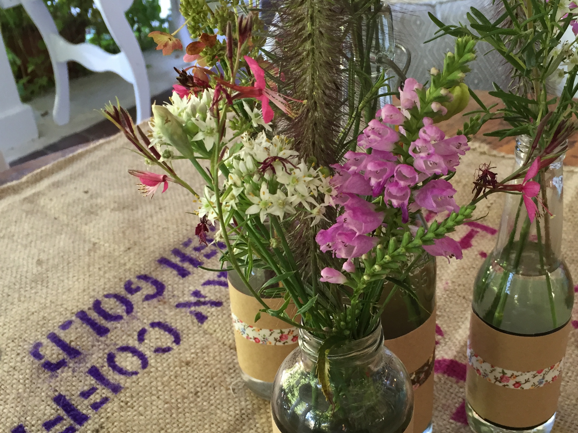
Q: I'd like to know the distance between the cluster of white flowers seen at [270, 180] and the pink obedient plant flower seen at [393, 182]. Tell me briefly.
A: It's about 5.3 cm.
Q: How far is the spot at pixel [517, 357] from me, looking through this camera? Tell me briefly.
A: 59.2 cm, roughly.
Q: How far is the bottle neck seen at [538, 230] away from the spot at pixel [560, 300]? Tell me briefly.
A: It's about 4.7 cm.
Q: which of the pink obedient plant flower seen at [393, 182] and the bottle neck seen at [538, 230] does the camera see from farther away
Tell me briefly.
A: Farther: the bottle neck
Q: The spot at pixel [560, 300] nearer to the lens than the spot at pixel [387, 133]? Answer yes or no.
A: No
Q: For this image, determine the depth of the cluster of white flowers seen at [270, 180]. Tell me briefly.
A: I'd say 41.9 cm.
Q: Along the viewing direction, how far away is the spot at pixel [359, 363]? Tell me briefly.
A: Roughly 48.0 cm from the viewpoint.
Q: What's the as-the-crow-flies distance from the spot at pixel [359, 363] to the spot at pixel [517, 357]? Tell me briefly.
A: Just about 14.8 cm.
